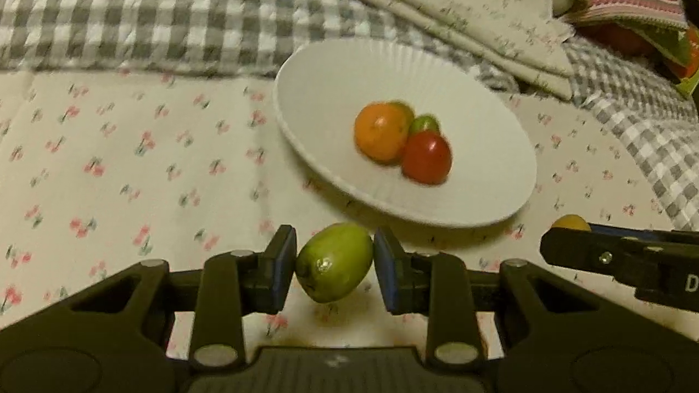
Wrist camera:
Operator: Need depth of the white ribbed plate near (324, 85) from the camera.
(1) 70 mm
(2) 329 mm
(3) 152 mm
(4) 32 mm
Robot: (2) 329 mm
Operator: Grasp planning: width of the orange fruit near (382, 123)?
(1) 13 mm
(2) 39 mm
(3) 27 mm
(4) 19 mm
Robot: (2) 39 mm
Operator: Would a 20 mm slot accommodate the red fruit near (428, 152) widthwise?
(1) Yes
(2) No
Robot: (2) No
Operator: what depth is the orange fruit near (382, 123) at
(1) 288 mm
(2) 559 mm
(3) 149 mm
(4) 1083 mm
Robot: (1) 288 mm
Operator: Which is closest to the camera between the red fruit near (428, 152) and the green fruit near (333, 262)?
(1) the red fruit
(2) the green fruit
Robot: (2) the green fruit
